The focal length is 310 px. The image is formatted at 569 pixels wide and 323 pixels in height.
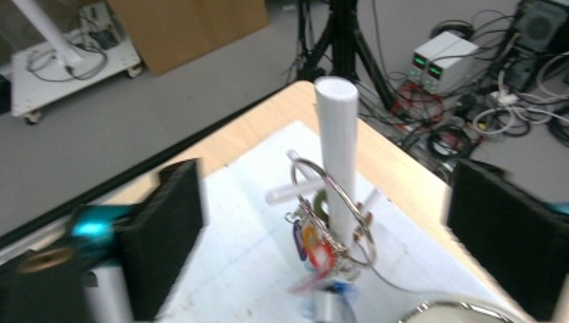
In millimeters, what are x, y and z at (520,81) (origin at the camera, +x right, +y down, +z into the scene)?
(951, -323, 1222)

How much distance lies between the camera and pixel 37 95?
165.6 centimetres

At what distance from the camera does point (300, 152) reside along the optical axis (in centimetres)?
45.4

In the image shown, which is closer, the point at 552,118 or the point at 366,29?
the point at 552,118

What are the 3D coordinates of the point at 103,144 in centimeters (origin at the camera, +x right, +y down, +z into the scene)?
(-85.5, -8.1, 149.1)

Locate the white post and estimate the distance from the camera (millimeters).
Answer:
(338, 157), 168 millimeters

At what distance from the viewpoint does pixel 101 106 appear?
1.657 metres

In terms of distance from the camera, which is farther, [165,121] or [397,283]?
[165,121]

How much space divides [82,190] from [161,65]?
77.3cm

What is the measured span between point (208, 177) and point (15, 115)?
5.599ft

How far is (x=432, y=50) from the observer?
1.272 metres

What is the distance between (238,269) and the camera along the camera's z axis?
1.206 ft

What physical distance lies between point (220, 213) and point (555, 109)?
1.377 meters

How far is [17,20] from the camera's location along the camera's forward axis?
187.3cm

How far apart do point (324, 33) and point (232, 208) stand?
3.447 ft

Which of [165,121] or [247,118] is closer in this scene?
[247,118]

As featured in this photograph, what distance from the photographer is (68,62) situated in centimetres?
175.8

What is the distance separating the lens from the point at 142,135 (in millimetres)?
1486
